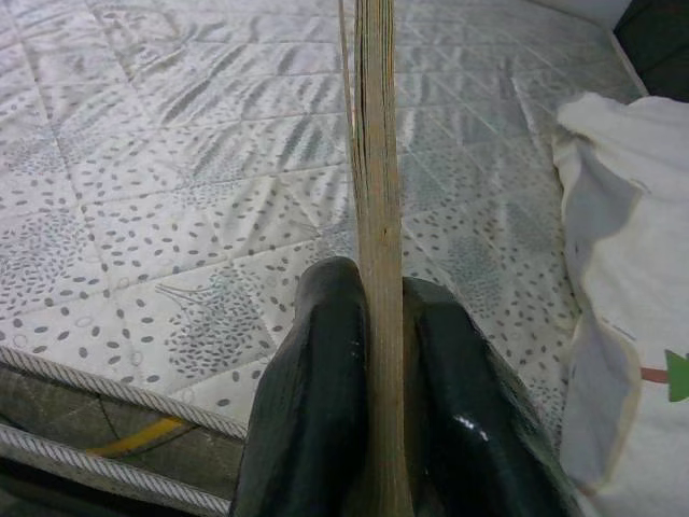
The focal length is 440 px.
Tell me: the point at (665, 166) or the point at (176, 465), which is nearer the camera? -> point at (176, 465)
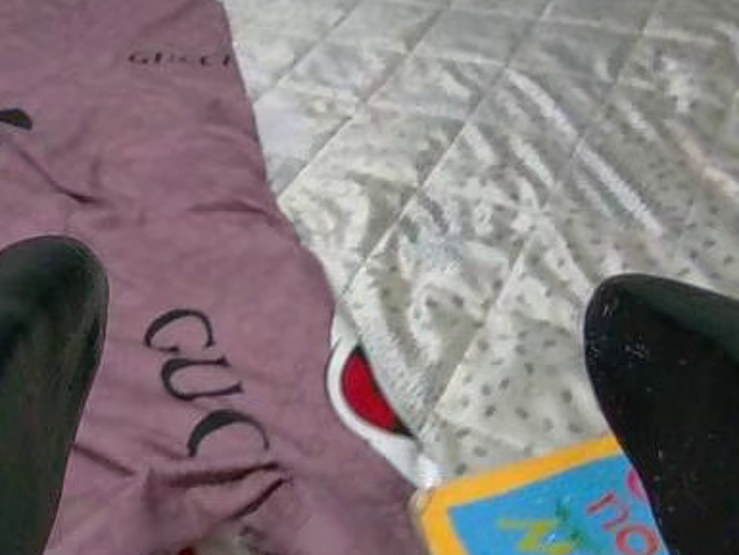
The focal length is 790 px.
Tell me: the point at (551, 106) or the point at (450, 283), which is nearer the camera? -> point at (450, 283)
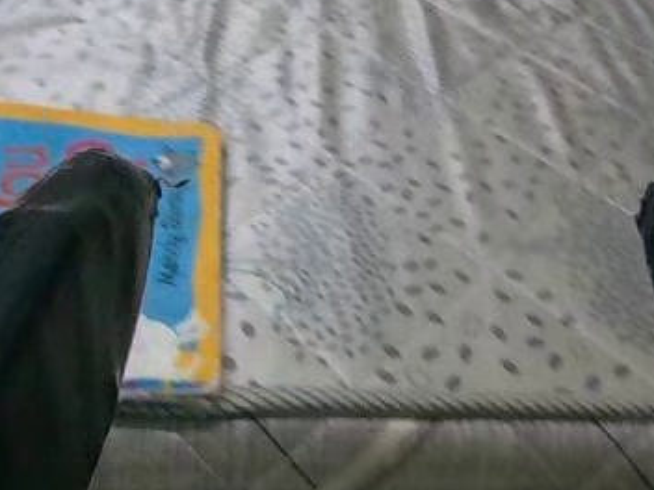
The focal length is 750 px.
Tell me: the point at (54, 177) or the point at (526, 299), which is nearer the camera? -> point at (54, 177)
